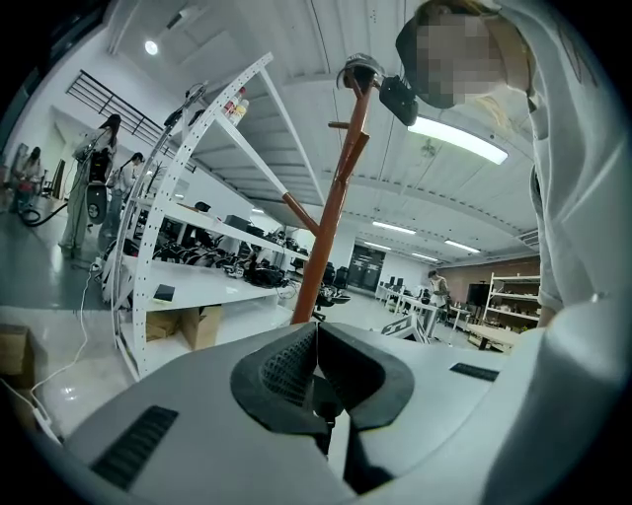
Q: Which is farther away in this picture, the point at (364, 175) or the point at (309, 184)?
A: point at (364, 175)
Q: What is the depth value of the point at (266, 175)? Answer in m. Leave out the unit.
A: 0.82
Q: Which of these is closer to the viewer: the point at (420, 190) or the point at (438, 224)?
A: point at (420, 190)
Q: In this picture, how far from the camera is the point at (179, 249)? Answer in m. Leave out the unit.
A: 1.25
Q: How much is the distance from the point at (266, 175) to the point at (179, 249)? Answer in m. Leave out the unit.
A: 1.30
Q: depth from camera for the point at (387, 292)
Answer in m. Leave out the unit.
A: 4.61
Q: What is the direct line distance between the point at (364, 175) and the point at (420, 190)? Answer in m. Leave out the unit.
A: 1.15
